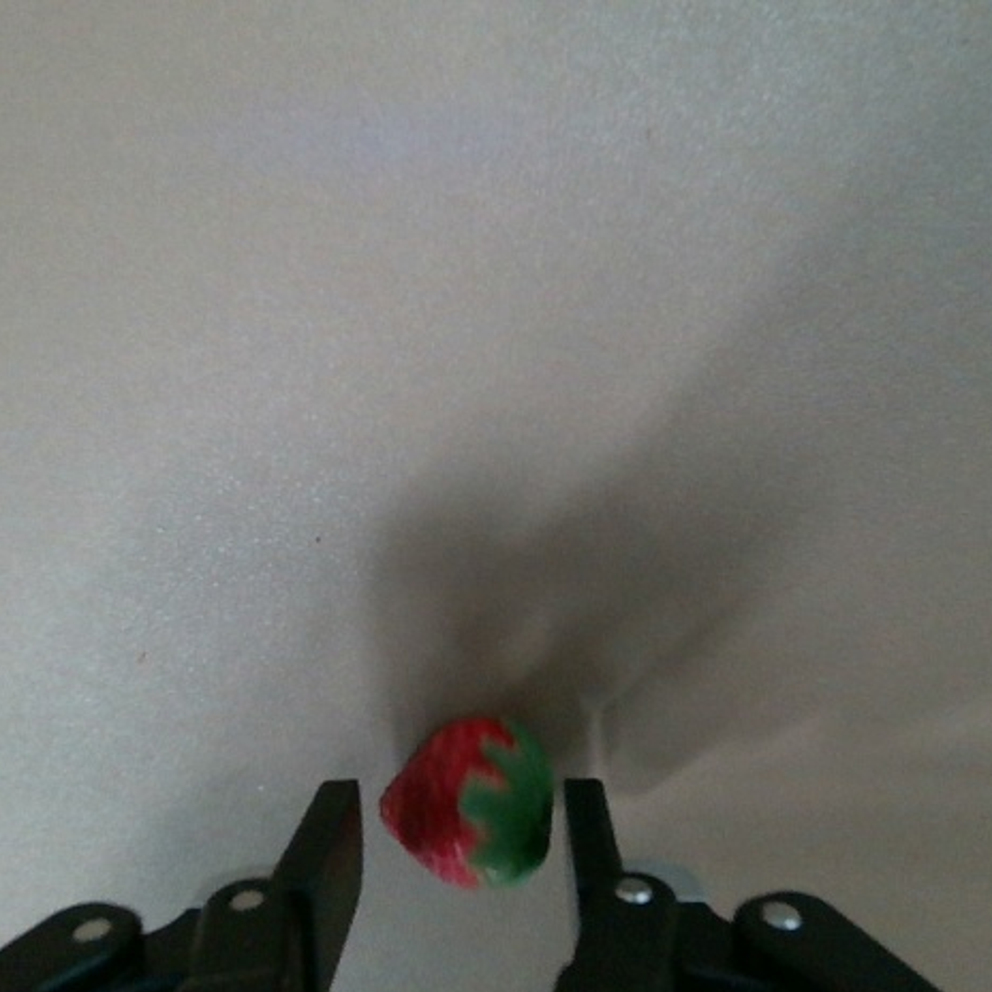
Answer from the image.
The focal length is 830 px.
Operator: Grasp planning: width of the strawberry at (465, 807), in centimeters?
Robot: About 3.1 cm
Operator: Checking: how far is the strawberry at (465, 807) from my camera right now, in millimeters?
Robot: About 150 mm
